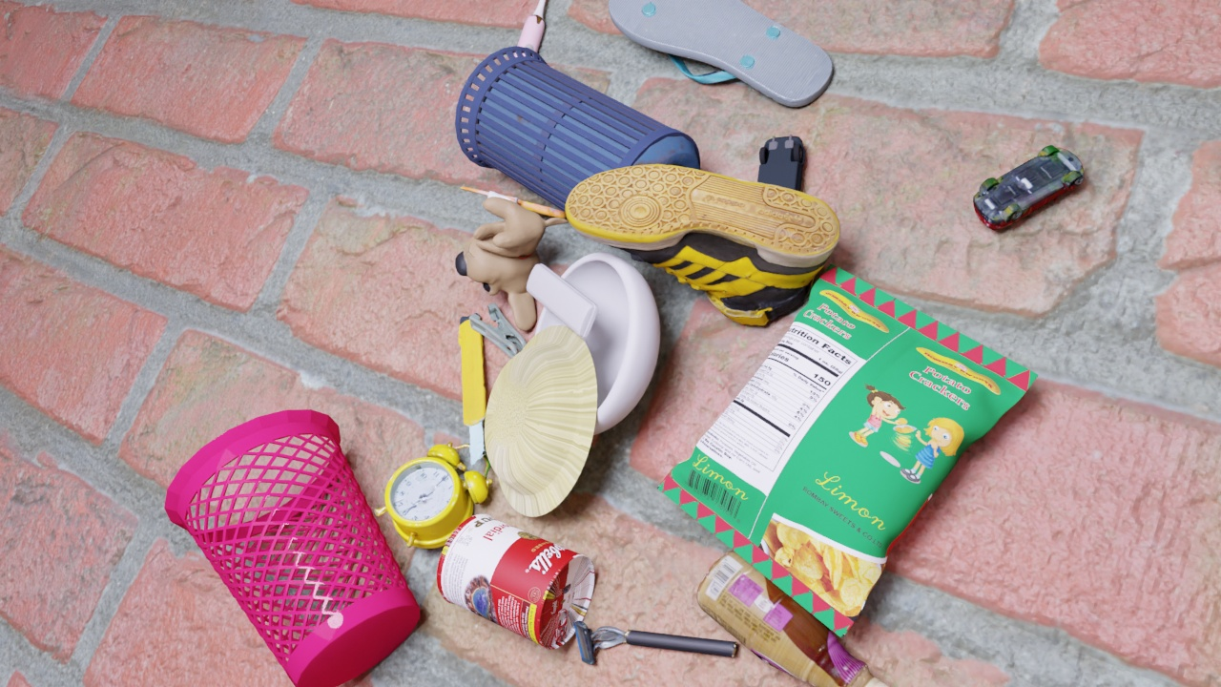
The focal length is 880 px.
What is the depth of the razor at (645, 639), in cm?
75.8
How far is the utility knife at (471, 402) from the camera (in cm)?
92.5
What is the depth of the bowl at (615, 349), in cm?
83.9
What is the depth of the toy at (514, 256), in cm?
92.0
